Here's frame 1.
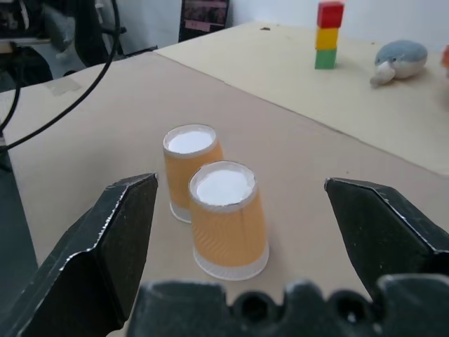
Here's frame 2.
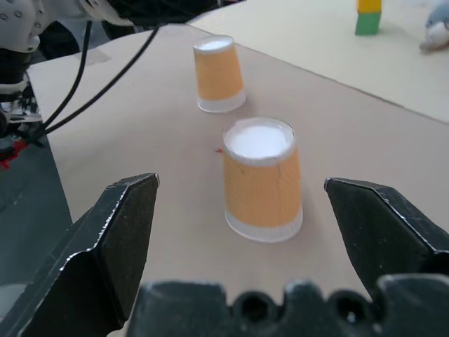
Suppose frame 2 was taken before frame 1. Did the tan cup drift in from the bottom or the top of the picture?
The top
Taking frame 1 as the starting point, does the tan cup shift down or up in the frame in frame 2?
Up
